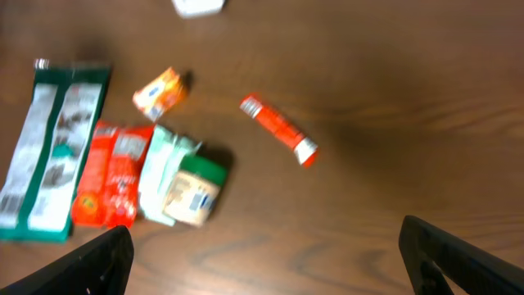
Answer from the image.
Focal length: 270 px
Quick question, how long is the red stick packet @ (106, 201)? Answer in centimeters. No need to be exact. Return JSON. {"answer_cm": 15}
